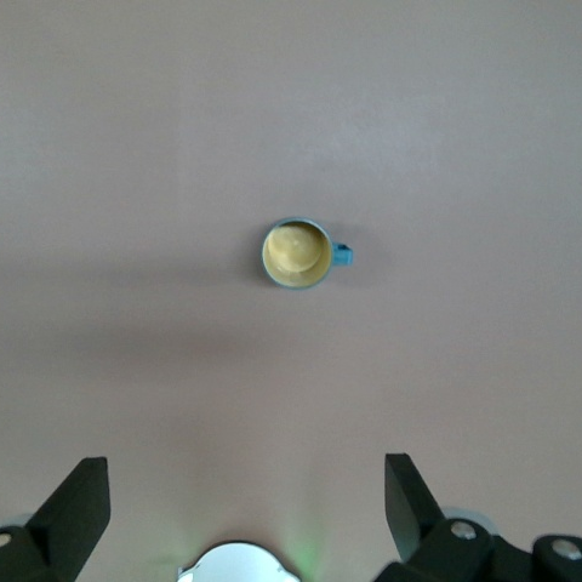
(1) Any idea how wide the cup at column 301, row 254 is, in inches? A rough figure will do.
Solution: 4 inches
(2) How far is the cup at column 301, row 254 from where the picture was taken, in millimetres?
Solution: 615 millimetres
